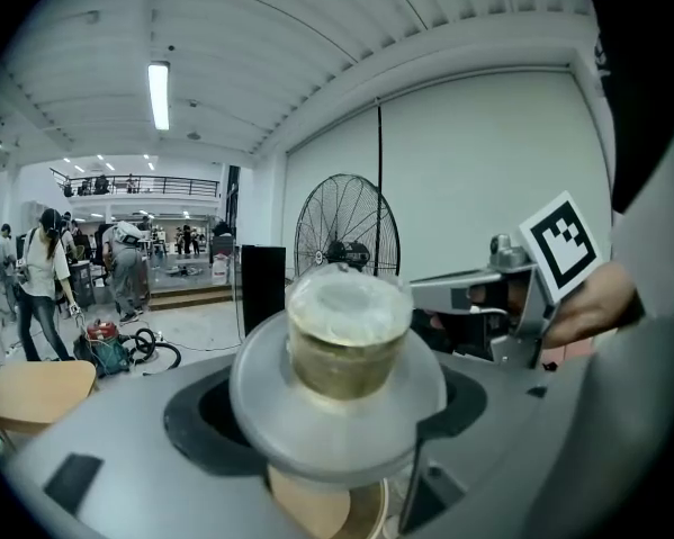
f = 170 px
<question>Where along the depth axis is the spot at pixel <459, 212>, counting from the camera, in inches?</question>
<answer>42.0 inches</answer>
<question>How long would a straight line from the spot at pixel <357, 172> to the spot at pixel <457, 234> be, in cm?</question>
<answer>118.5 centimeters</answer>
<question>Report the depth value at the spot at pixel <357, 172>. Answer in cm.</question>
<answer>166.7 centimeters</answer>
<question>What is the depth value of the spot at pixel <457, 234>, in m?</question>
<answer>1.106 meters</answer>
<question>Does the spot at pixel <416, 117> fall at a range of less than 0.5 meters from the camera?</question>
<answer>no</answer>
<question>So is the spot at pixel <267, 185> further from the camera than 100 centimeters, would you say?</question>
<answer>yes</answer>
